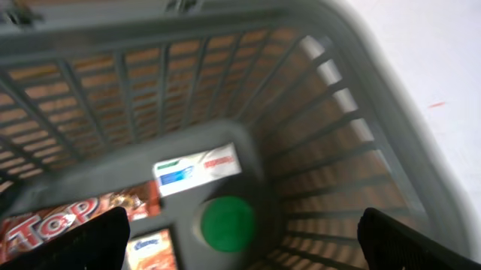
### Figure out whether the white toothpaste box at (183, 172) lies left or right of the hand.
Left

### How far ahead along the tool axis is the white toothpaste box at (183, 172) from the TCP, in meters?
0.221 m

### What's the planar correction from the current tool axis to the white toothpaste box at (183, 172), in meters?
0.085 m left, 0.132 m down

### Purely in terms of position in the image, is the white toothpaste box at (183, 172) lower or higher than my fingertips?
Higher

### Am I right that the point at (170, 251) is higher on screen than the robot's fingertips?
No

